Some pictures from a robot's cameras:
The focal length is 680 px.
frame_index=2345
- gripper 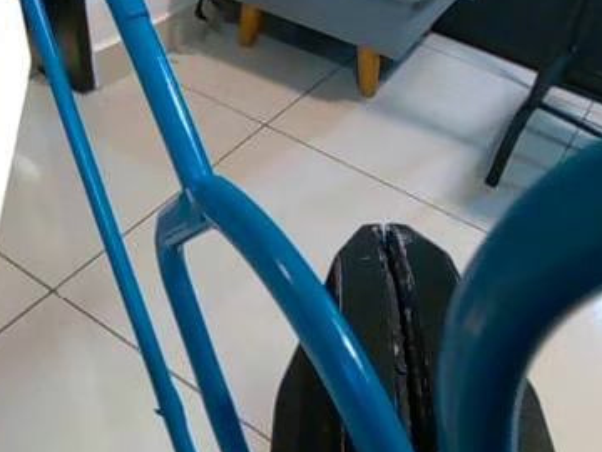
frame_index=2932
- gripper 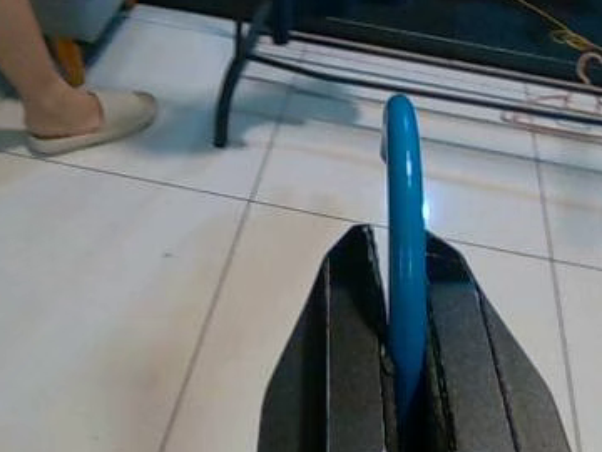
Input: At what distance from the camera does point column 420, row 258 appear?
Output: 76 millimeters
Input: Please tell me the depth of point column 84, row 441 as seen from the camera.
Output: 863 millimeters
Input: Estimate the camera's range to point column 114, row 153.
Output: 1206 millimeters
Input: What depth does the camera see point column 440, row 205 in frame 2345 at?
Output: 1199 millimeters
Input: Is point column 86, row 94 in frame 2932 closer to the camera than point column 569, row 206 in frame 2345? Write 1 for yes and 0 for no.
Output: 0
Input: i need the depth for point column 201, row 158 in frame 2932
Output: 1218 millimeters
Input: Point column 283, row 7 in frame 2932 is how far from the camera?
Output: 1056 millimeters
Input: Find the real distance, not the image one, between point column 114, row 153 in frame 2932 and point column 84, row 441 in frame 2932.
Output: 522 millimeters
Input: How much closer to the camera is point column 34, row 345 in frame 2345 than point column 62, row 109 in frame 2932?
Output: 197 millimeters
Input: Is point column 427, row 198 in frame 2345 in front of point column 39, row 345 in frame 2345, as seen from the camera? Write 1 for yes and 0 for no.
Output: 0
